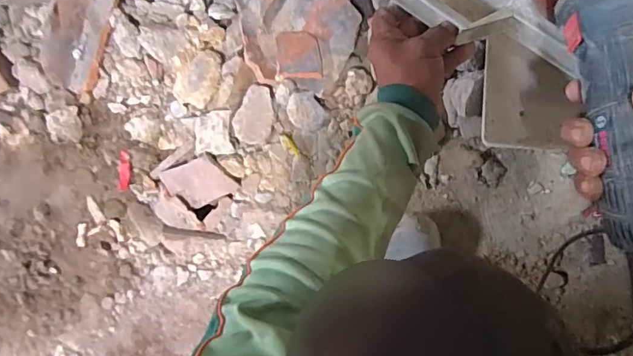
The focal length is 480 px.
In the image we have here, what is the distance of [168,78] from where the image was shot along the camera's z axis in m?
0.730

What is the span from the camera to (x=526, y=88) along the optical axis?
0.502 m

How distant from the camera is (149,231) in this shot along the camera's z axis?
0.724 metres

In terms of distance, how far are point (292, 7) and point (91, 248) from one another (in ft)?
1.490

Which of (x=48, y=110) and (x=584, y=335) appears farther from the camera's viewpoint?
(x=48, y=110)

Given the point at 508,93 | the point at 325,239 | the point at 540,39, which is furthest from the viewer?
the point at 508,93

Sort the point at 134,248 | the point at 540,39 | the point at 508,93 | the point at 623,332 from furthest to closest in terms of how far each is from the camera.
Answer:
the point at 134,248, the point at 623,332, the point at 508,93, the point at 540,39

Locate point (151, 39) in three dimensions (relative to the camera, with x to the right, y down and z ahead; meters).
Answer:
(-0.230, -0.197, 0.719)

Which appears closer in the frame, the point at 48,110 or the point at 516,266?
the point at 516,266

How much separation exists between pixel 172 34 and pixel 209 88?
0.307 ft

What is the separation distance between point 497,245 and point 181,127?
47.4 cm

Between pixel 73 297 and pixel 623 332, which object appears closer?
pixel 623 332

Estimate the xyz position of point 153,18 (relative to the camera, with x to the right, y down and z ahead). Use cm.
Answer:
(-22.7, -22.7, 71.8)

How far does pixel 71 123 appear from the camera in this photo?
2.443ft

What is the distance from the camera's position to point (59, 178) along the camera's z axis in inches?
30.53

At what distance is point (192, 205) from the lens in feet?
2.348

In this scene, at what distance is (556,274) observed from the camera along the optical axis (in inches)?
23.21

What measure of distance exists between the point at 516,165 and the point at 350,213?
31.1cm

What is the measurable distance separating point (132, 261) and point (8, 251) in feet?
0.642

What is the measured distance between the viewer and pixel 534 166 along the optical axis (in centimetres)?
59.0

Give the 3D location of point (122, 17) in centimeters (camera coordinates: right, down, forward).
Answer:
(-26.8, -22.6, 71.5)

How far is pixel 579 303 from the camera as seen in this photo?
0.587 m

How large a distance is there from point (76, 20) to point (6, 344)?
1.587 ft
